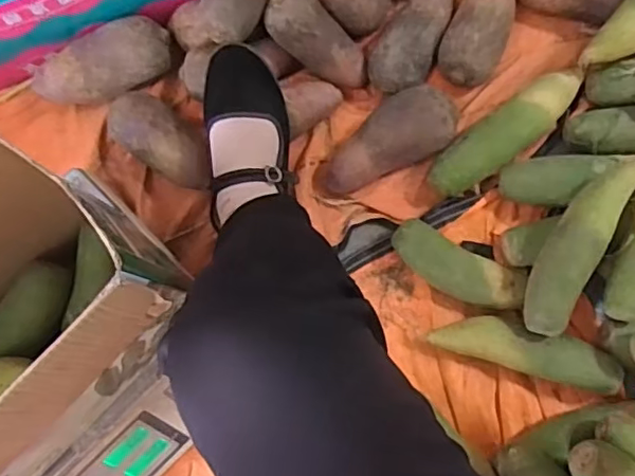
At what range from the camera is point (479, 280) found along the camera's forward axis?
674 millimetres

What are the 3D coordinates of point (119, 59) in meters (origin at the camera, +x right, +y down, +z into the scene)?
(-0.227, -0.202, 0.712)

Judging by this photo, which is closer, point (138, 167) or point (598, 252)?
point (598, 252)

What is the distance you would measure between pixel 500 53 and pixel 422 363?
0.381 meters

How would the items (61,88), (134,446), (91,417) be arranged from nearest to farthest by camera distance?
(91,417) < (134,446) < (61,88)

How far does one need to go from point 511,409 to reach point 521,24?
0.476m

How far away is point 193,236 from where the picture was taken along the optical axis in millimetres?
740

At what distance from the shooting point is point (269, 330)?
0.285m

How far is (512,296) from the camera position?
67.2 cm

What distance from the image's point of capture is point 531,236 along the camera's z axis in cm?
66.2

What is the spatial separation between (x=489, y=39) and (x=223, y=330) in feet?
1.828

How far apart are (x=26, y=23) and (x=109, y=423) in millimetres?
443

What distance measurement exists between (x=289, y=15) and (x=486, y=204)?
12.38 inches

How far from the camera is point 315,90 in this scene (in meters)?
0.718

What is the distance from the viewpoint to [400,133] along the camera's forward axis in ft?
2.189

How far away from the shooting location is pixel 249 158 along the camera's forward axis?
2.138 ft

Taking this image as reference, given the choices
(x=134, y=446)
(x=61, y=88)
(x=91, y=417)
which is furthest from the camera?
(x=61, y=88)

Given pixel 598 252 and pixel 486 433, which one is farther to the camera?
pixel 486 433

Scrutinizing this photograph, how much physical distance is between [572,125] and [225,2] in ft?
1.362

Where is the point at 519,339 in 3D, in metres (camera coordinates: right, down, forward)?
(0.225, 0.114, 0.653)

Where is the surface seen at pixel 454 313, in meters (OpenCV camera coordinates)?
(0.165, 0.093, 0.707)

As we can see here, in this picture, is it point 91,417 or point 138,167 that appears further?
point 138,167

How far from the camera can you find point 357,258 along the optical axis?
726 mm
